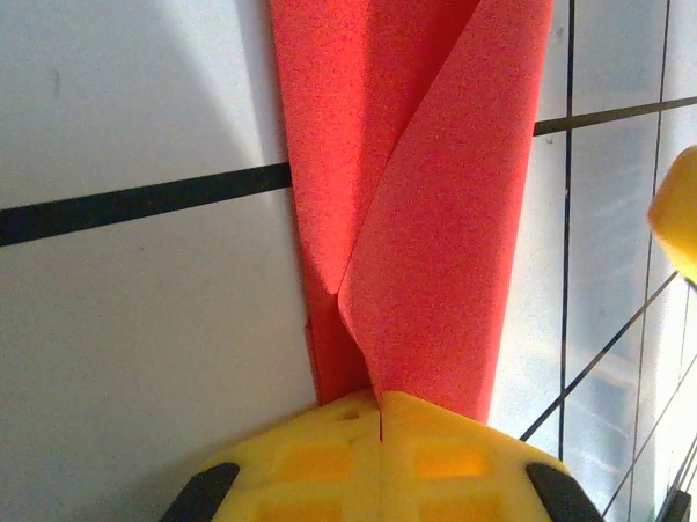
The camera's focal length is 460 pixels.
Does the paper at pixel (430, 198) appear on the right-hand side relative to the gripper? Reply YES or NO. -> YES
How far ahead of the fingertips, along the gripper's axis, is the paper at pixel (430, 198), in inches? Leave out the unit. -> 0.7
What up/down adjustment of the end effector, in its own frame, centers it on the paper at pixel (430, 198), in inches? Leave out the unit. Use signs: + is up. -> 1.6
